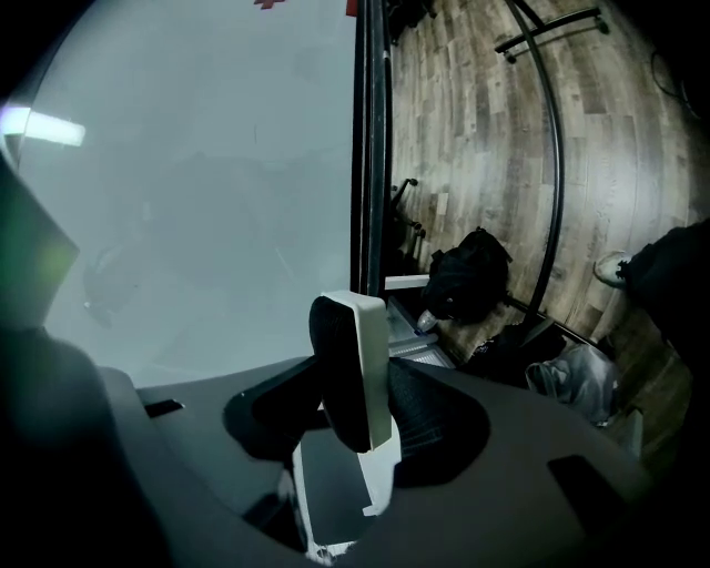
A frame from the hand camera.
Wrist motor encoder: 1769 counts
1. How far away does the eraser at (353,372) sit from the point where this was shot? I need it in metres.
0.08
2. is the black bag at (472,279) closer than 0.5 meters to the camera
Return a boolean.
false
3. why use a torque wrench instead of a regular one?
It lets you tighten a fastener to a set torque so you don't over- or under-tighten it.
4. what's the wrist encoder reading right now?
The wrist encoder reads 1769 counts.
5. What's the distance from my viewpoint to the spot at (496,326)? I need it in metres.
0.85
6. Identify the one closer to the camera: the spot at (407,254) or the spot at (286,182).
spot at (286,182)
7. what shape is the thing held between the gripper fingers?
Roughly a rounded rectangular block
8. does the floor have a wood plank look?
Yes, it looks like wood planks.
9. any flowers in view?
No, none visible.
